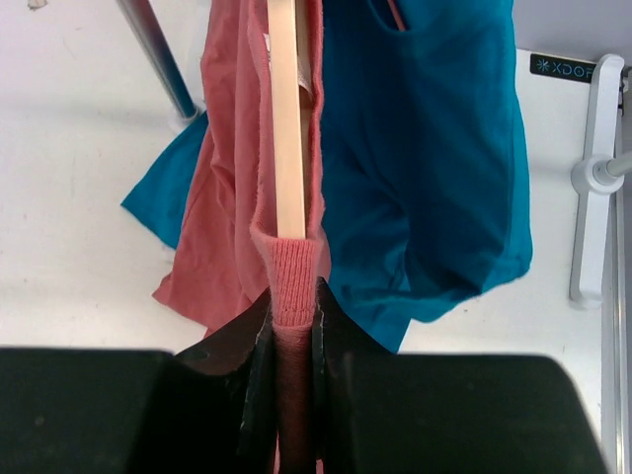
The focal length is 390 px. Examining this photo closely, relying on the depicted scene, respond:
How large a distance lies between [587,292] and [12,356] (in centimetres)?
60.9

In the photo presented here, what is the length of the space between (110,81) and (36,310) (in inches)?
12.53

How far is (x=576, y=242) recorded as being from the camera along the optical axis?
0.531 meters

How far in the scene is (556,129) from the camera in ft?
1.840

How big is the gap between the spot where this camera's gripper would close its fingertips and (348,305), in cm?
35.5

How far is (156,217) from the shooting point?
19.23 inches

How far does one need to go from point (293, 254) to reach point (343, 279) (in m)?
0.413

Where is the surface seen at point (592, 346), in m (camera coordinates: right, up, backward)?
(0.373, -0.139, -0.516)

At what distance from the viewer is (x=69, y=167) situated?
50.7 cm

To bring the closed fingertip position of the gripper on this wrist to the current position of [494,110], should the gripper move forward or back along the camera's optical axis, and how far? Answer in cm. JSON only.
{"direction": "forward", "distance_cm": 3.5}

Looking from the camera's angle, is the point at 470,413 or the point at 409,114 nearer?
the point at 470,413

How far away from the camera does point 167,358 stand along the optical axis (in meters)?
0.040

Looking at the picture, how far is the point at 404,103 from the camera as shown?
26.3 centimetres

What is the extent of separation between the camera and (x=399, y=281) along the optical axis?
1.609ft

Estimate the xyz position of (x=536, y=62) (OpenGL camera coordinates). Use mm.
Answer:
(332, 271, -576)

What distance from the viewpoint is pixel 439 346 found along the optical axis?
503mm

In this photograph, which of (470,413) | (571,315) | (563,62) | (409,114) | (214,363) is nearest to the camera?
(470,413)

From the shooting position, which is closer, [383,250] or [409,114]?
[409,114]

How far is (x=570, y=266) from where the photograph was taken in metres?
0.530

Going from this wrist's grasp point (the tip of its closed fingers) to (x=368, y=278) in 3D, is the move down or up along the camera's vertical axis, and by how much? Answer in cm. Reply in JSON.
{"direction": "down", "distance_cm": 3.0}

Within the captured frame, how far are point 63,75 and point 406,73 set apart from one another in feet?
1.670

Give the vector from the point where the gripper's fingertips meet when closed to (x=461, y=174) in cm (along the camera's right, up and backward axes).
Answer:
(9.0, 5.6, -7.3)

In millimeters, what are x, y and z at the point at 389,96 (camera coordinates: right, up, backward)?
(54, 108, -285)

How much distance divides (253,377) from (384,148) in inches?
12.44

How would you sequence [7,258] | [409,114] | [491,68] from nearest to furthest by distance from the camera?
1. [491,68]
2. [409,114]
3. [7,258]

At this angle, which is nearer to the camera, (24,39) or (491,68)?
(491,68)

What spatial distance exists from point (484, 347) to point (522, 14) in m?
0.455
